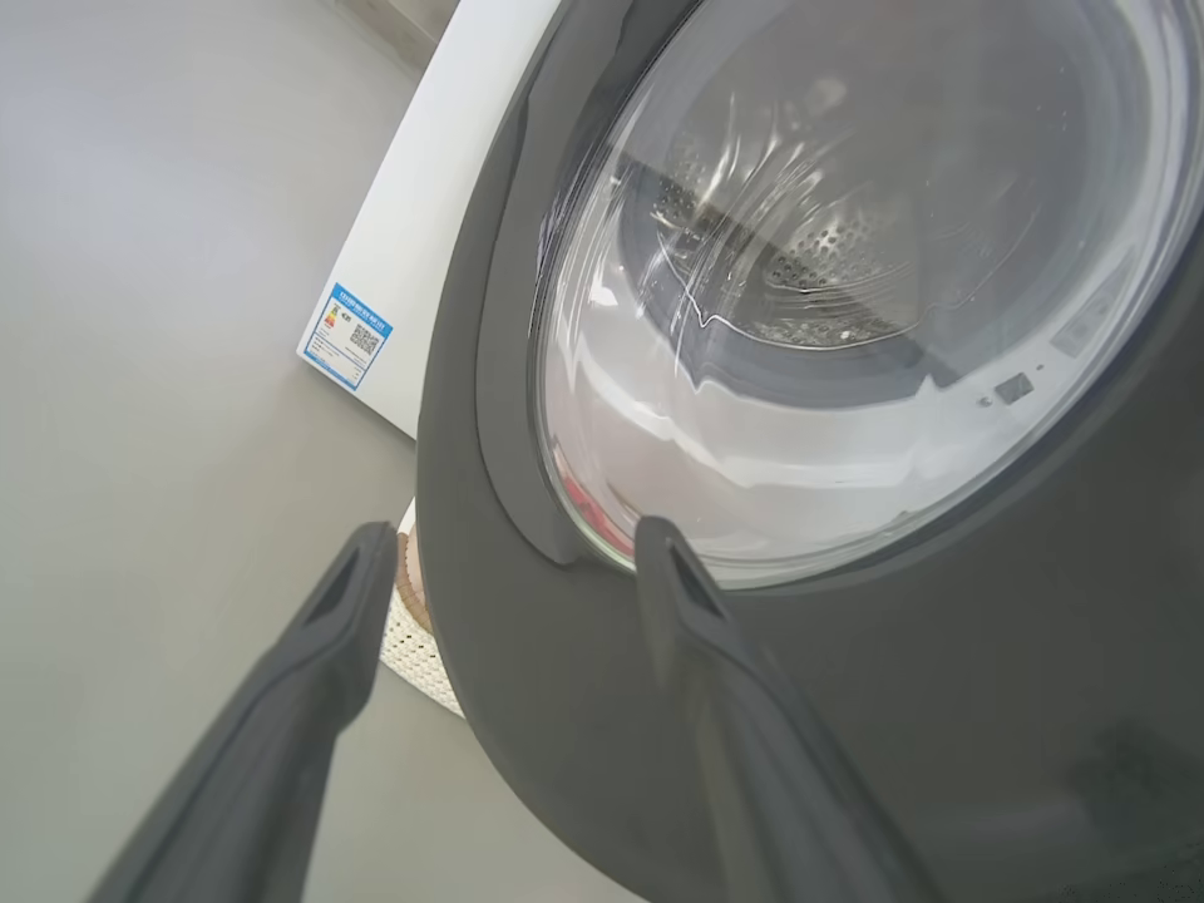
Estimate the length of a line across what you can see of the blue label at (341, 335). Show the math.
Real size: about 7.4 cm
Edge pixels: (316, 320), (376, 356)
Size in the image = sqrt((376 - 316)^2 + (356 - 320)^2) = 70 px
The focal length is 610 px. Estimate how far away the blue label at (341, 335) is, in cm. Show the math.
Distance = focal length * real size / size in the image = 610 * 7.4 / 70 = 64.5 cm
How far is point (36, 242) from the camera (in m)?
0.593
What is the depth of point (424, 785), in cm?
56.0
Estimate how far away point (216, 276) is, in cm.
69.6
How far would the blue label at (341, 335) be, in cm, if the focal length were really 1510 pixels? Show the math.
Distance = focal length * real size / size in the image = 1510 * 7.4 / 70 = 159.6 cm
